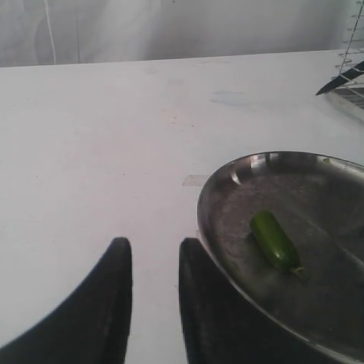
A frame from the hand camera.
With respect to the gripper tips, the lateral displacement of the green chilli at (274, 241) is 10 centimetres to the right.
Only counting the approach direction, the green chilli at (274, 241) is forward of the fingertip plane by 17 centimetres.
